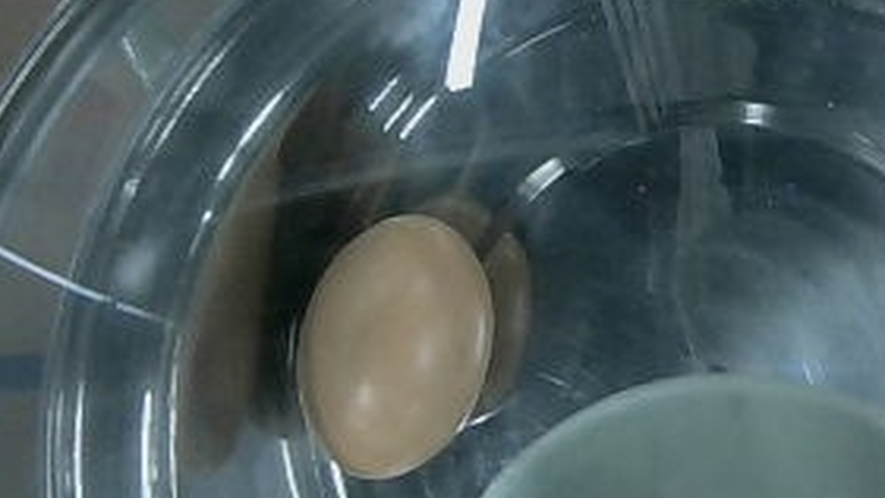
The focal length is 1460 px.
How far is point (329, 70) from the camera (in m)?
0.24
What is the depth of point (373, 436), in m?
0.32
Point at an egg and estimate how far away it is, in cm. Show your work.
Position in the image: (401, 323)
Edge pixels: (395, 219), (395, 474)
Size in the image = 474 − 219 = 255 px
True size ≈ 5.6 cm
Distance from the camera = focal length × true size ÷ size in the image = 1460 × 5.6 ÷ 255 = 32.1 cm
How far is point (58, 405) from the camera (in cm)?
22.9
